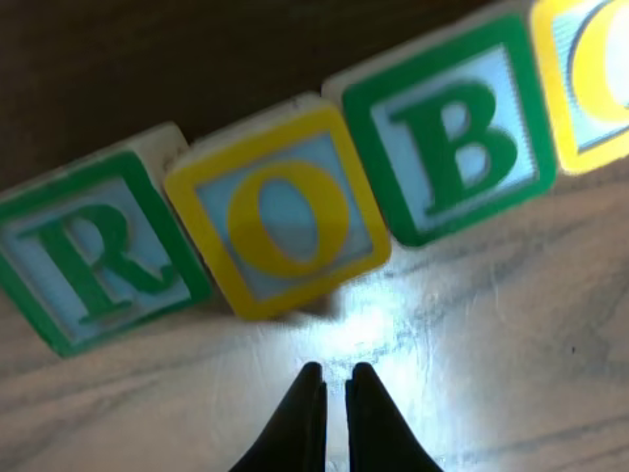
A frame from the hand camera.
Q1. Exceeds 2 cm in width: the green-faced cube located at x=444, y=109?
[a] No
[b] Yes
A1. b

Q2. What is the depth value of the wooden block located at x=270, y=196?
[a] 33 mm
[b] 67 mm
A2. b

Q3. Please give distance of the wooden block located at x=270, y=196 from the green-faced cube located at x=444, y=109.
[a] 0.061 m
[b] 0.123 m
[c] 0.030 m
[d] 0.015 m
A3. c

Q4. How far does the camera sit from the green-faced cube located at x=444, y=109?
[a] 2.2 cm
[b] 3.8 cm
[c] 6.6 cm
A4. c

